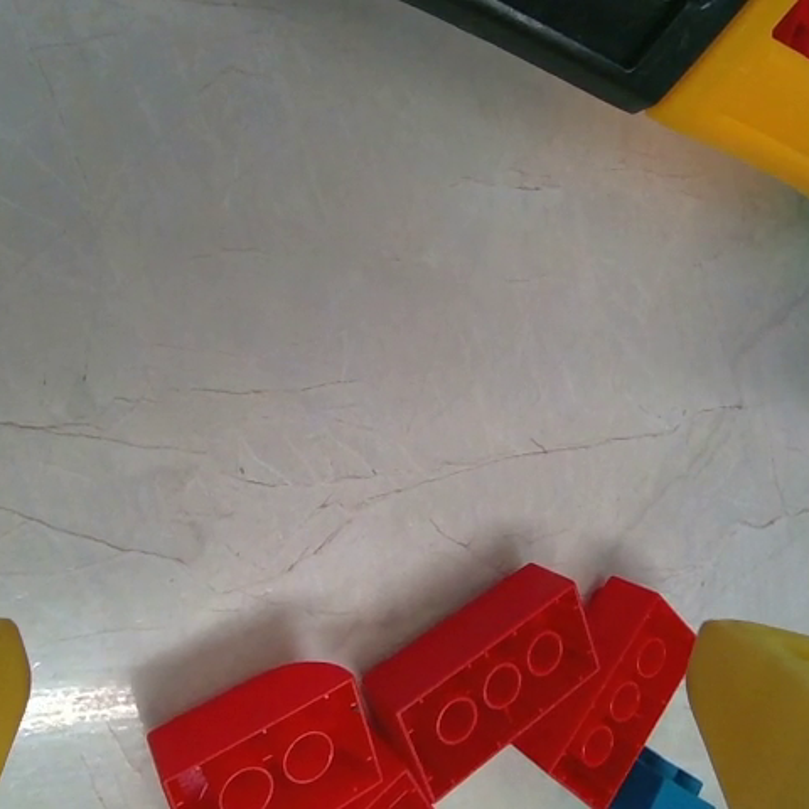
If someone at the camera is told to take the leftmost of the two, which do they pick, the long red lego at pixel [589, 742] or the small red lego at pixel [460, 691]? the small red lego
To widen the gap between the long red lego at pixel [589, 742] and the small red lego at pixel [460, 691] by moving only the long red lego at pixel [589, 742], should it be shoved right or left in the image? right
